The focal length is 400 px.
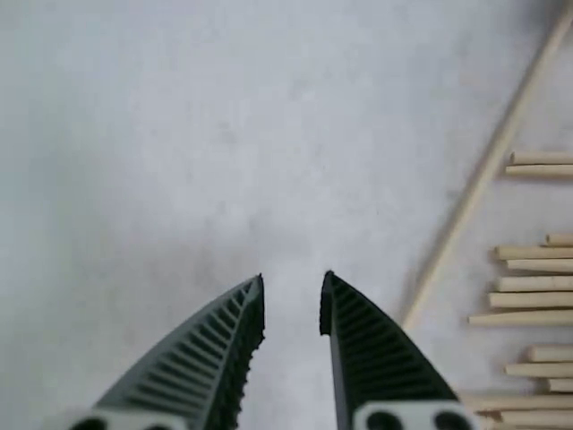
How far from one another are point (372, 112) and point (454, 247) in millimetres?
68

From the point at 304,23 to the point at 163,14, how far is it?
0.072m

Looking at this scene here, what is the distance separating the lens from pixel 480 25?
7.04 inches

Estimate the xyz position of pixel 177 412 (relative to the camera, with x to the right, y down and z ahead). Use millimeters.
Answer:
(-21, 37, 78)

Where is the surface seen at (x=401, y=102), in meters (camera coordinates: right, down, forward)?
(0.051, -0.050, 0.179)

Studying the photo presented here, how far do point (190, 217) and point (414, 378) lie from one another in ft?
0.420

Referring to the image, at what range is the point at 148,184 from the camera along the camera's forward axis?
0.191 meters

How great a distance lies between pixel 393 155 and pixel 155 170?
0.110 m

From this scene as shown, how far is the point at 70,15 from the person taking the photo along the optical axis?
0.693ft

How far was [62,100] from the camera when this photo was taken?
204 millimetres

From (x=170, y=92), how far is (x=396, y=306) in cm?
14.3

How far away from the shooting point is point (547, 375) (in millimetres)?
153

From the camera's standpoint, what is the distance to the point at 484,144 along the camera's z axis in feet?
0.562

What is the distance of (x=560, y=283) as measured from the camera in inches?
6.13

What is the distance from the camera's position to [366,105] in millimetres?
181

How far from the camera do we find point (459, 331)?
163 mm

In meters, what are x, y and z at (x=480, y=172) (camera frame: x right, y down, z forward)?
(0.081, -0.018, 0.170)

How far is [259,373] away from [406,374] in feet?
0.323
